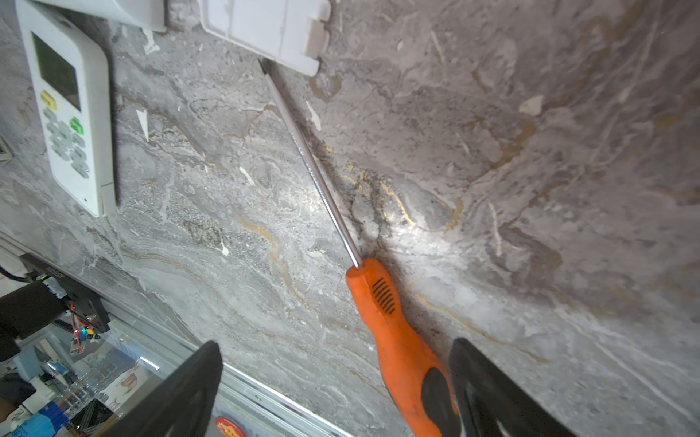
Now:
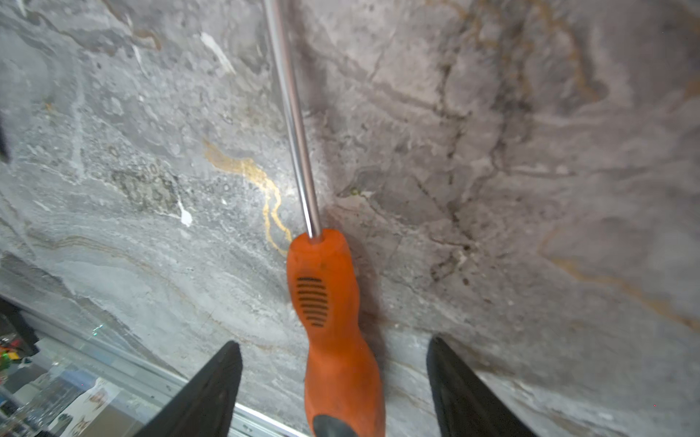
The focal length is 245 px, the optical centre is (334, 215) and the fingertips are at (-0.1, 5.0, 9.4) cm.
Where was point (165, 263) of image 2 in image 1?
[210, 276]
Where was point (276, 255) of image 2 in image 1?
[276, 278]
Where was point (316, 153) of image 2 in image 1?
[296, 228]
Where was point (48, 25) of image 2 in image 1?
[160, 148]
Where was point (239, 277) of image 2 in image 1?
[255, 289]
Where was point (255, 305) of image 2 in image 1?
[264, 307]
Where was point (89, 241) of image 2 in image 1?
[162, 257]
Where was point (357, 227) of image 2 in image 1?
[318, 267]
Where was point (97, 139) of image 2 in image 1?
[177, 203]
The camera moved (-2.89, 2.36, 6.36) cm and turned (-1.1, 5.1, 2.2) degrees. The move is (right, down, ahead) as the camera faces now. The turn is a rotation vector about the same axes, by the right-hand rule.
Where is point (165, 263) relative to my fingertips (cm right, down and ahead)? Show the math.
In image 1: (210, 276)
Lens distortion: small
Without the rotation = (210, 276) rotated by (1.1, -5.1, -2.2) degrees = (184, 279)
Disparity in x = 184 - 165 = 19 px
Pixels from centre = 184 - 334 = -150 px
Depth = (focal length * move right - pixels from centre * move ahead) / disparity = (245 * (-2.89) - (-150) * 6.36) / 19 = (-708.05 - (-954)) / 19 = 245.95 / 19 = 12.9 cm
Right of the camera = (x - centre x) * depth / focal length = (165 - 334) * 12.9 / 245 = -8.9 cm
Down from the camera = (y - centre y) * depth / focal length = (263 - 215) * 12.9 / 245 = 2.5 cm
From the fingertips = (right, down, depth) - fingertips = (-8.9, 2.5, 12.9) - (-0.1, 5.0, 9.4) = (-8.8, -2.5, 3.5) cm
If I closed now, would that point be between the fingertips? no
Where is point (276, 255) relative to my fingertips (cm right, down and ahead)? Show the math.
In image 1: (276, 278)
Lens distortion: small, but non-square pixels can throw off triangulation
Estimated depth ~ 10.0 cm
Right of the camera = (x - centre x) * depth / focal length = (276 - 334) * 10.0 / 245 = -2.4 cm
Down from the camera = (y - centre y) * depth / focal length = (255 - 215) * 10.0 / 245 = 1.6 cm
From the fingertips = (right, down, depth) - fingertips = (-2.4, 1.6, 10.0) - (-0.1, 5.0, 9.4) = (-2.3, -3.4, 0.6) cm
If I closed now, would that point be between the fingertips? no
